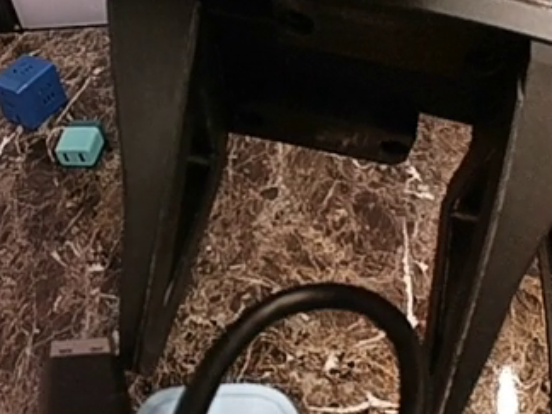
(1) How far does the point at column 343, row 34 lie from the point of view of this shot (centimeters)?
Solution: About 12 centimeters.
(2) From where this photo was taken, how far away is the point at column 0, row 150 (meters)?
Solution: About 0.61 meters.
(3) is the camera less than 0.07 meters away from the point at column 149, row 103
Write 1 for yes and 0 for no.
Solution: 0
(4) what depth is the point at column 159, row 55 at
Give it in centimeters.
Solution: About 11 centimeters.
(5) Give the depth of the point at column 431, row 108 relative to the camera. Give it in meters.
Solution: About 0.15 meters.
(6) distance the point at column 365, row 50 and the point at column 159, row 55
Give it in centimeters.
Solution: About 4 centimeters.
